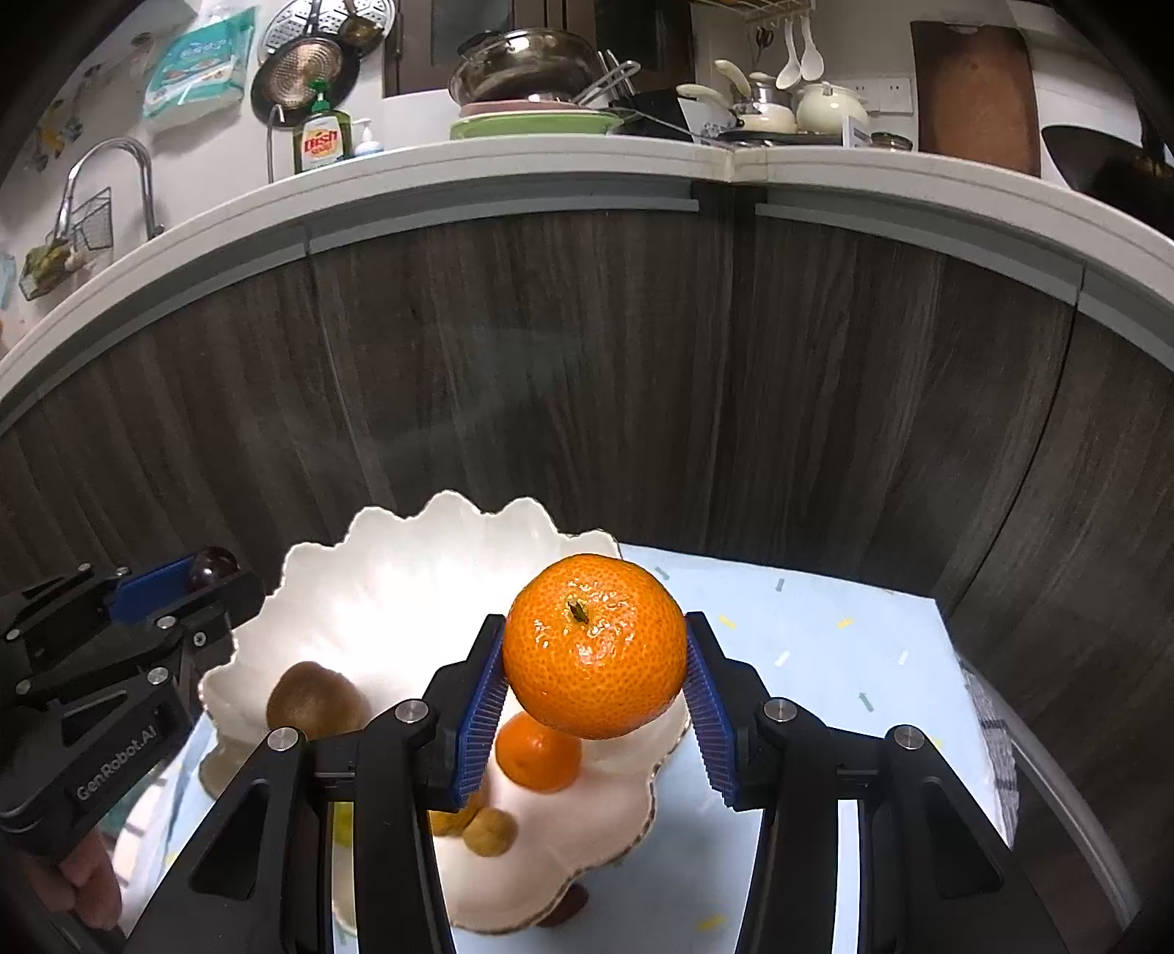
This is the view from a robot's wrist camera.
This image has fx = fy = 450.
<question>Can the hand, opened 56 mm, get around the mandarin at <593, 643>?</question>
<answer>Yes</answer>
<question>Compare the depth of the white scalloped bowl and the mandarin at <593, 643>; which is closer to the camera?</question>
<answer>Between the white scalloped bowl and the mandarin at <593, 643>, the one that comes first in depth is the mandarin.</answer>
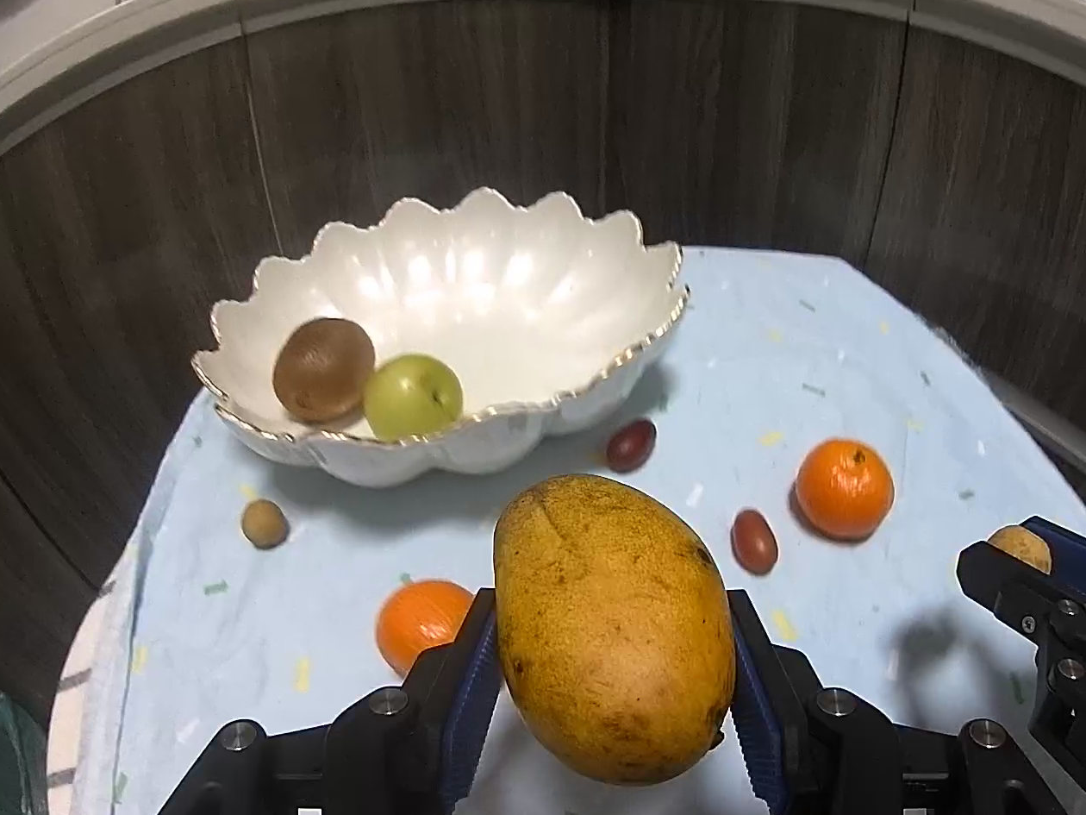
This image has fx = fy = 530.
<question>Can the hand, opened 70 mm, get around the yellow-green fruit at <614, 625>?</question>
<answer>Yes</answer>
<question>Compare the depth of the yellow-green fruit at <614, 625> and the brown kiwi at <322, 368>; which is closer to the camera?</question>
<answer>Between the yellow-green fruit at <614, 625> and the brown kiwi at <322, 368>, the one that comes first in depth is the yellow-green fruit.</answer>
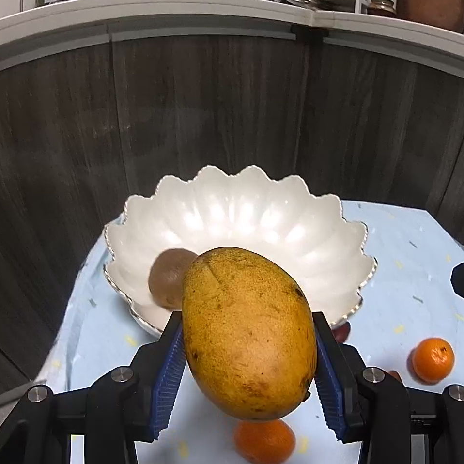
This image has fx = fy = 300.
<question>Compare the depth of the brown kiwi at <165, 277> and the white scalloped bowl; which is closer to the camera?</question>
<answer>Between the brown kiwi at <165, 277> and the white scalloped bowl, the one that comes first in depth is the brown kiwi.</answer>
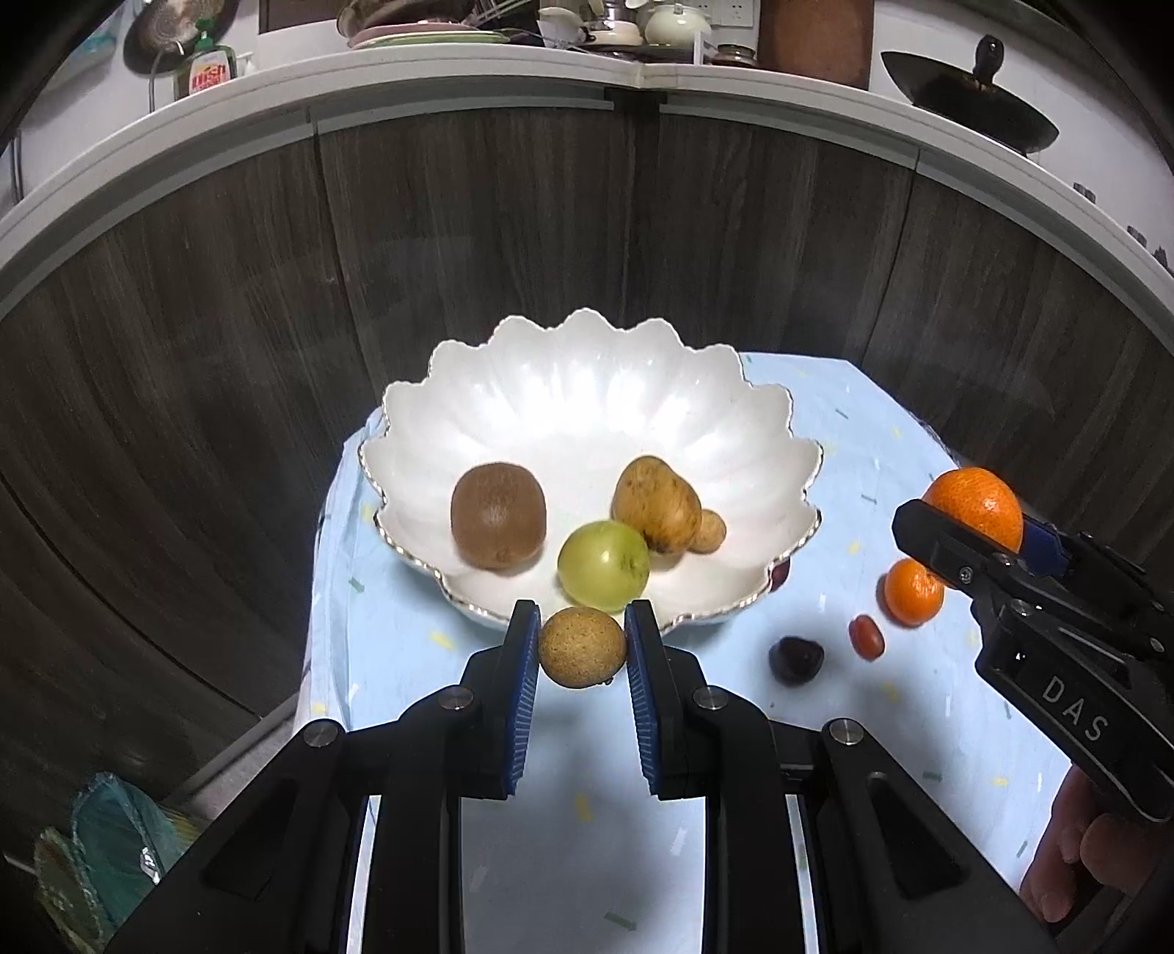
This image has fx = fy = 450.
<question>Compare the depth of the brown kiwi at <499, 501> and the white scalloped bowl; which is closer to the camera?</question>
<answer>Between the brown kiwi at <499, 501> and the white scalloped bowl, the one that comes first in depth is the brown kiwi.</answer>
